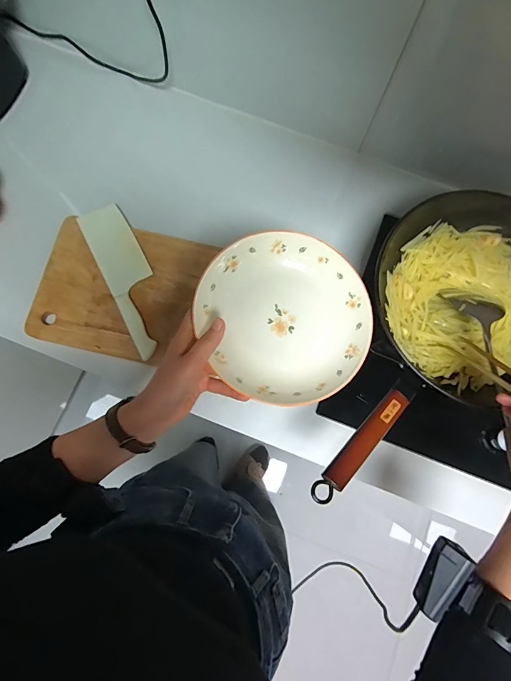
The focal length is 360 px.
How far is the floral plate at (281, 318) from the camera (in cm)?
43.2
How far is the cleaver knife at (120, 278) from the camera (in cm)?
67.6
